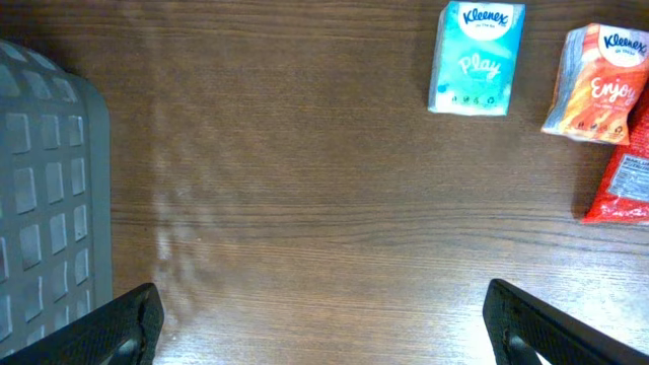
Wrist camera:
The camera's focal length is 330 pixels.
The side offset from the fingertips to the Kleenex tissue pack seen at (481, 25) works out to 10.8 cm right.
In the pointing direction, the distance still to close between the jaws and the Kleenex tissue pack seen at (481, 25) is 18.0 cm.
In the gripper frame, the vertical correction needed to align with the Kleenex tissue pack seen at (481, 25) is 7.1 cm up.
